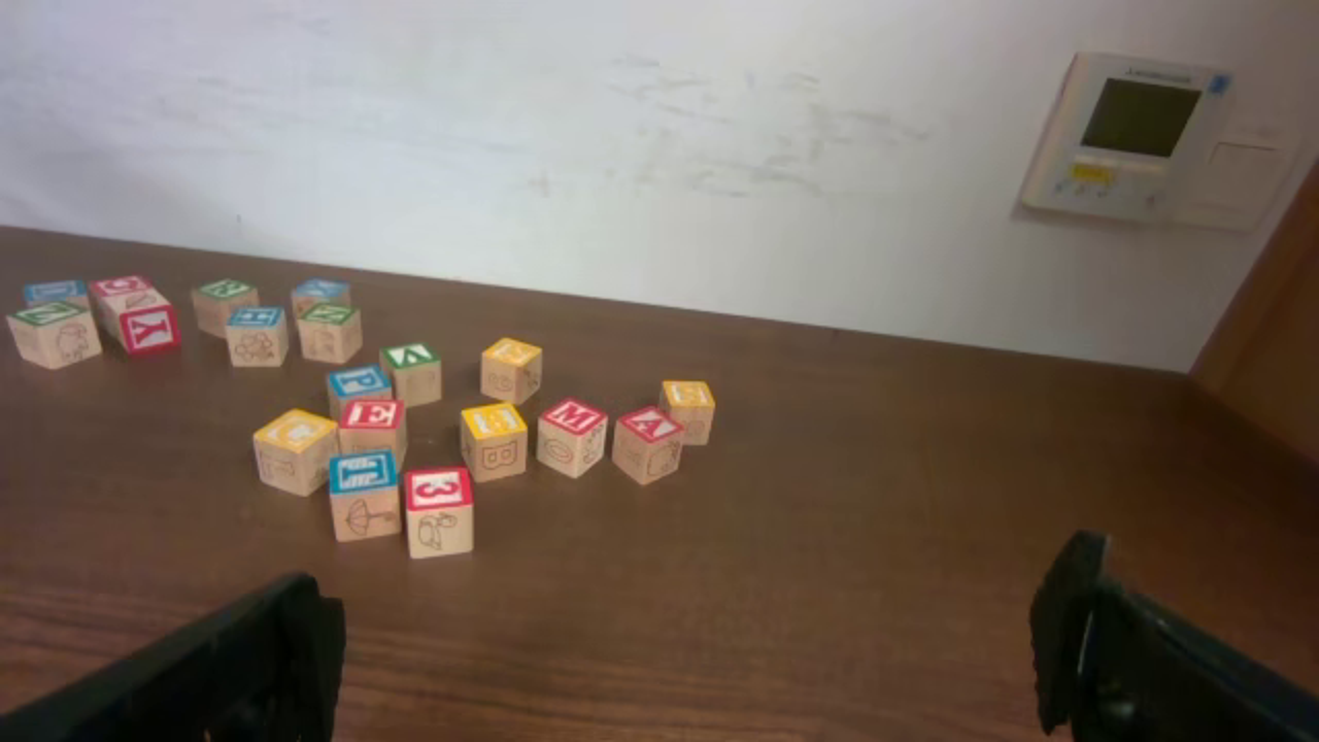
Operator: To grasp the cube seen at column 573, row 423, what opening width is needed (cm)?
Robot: 4
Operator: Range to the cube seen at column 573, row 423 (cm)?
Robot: 39
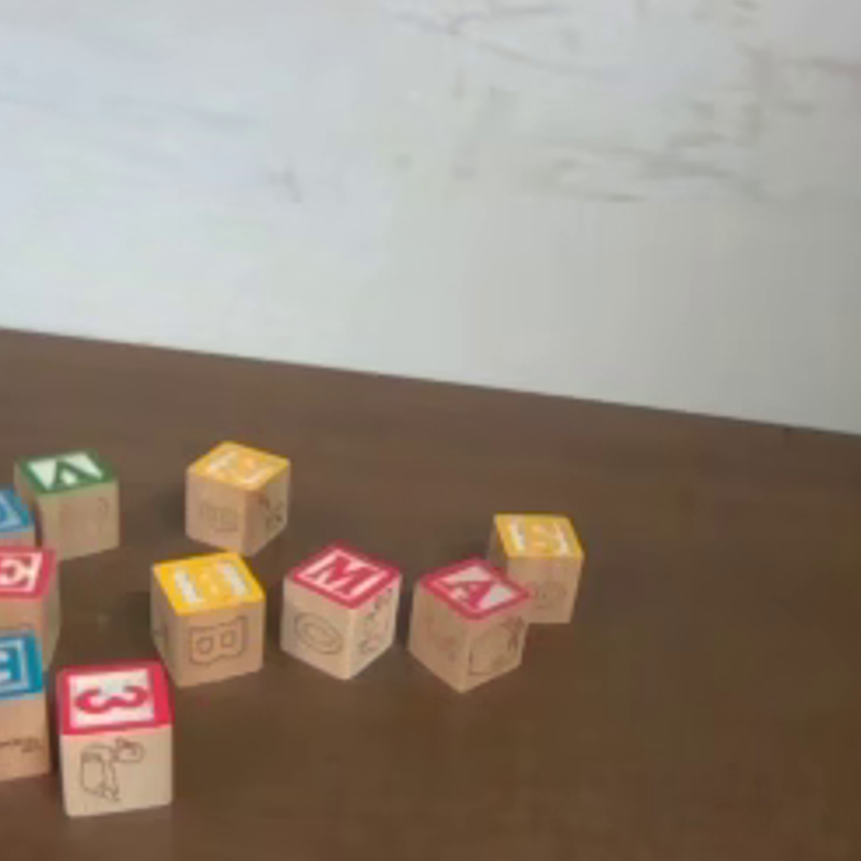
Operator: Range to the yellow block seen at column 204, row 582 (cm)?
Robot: 38
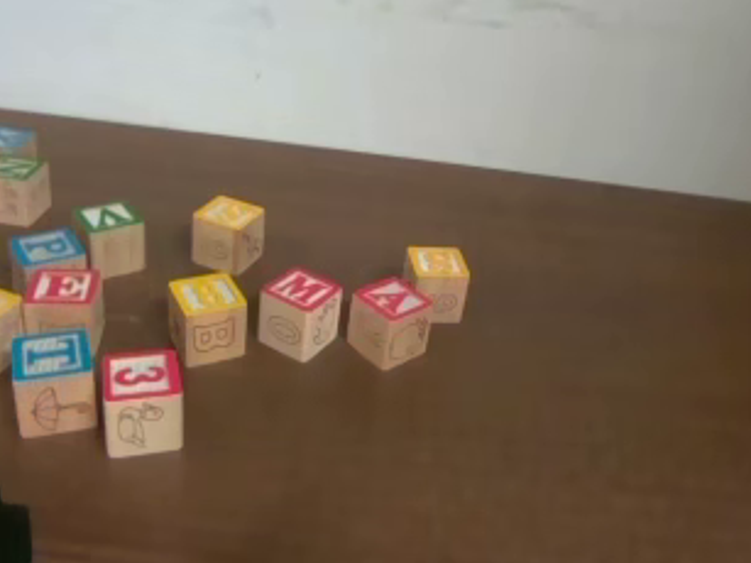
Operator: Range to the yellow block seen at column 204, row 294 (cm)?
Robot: 38
